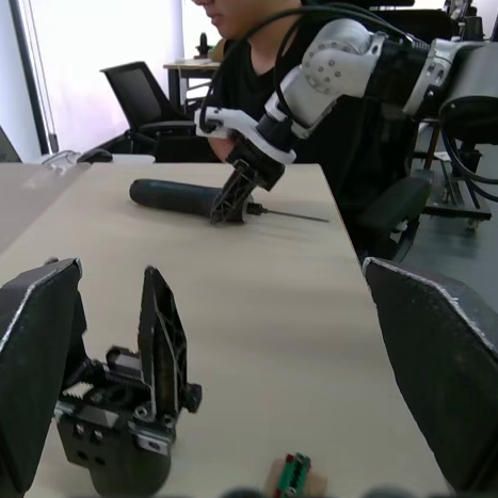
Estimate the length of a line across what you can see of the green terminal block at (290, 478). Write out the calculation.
Real size ≈ 1.4 cm
Opposite edges: (280, 475), (305, 483)
Size in pixels = sqrt((305 - 280)^2 + (483 - 475)^2) = 26 px
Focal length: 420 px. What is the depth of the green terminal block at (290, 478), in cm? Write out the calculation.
Distance = focal length * real size / size in pixels = 420 * 1.4 / 26 = 22.6 cm
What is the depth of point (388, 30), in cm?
36.7
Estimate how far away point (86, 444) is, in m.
0.20
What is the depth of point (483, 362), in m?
0.06
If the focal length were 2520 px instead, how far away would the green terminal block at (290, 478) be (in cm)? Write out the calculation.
Distance = focal length * real size / size in pixels = 2520 * 1.4 / 26 = 135.7 cm
